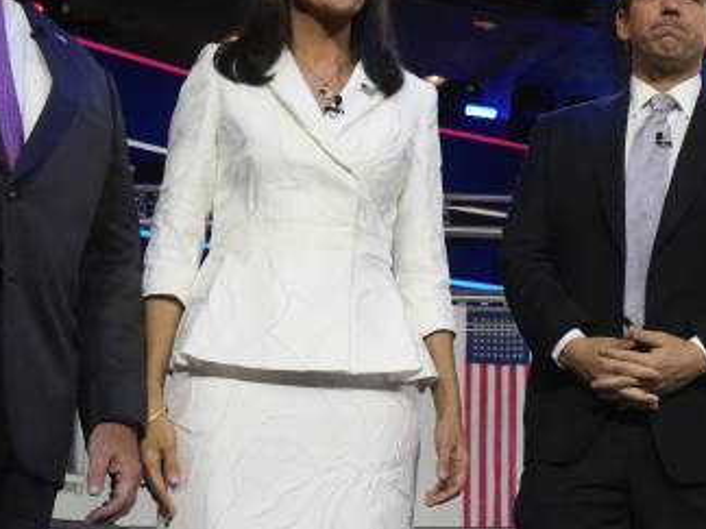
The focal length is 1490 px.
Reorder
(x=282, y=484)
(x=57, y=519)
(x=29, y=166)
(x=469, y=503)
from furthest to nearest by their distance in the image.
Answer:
(x=469, y=503) > (x=57, y=519) > (x=282, y=484) > (x=29, y=166)

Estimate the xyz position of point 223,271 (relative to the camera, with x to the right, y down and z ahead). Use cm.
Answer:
(-21, 1, 244)

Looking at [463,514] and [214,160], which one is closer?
[214,160]

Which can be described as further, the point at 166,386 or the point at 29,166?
the point at 166,386

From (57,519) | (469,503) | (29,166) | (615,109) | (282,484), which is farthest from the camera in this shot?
(469,503)

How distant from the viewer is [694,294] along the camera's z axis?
2.58 meters

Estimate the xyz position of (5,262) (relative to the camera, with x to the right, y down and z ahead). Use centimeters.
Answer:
(-42, 0, 185)

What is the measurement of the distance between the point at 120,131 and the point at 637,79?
1.08 meters

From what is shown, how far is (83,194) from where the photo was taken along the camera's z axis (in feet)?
6.64

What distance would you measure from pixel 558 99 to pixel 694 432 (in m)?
12.8

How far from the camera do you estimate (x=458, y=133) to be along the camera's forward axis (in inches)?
537

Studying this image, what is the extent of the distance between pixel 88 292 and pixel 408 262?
64cm

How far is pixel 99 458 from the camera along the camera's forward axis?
208cm

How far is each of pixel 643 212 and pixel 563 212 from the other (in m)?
0.16

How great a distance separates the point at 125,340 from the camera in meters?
2.12

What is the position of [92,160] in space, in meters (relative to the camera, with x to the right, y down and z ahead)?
(-0.35, -0.14, 2.05)

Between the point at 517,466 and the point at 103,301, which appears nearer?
the point at 103,301

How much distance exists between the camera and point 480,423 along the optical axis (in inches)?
259

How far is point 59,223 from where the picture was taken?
1.95 metres

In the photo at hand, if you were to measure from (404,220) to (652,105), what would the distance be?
0.55m

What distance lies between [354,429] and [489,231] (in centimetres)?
430

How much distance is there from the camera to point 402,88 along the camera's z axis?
102 inches

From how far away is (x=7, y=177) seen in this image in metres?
1.87
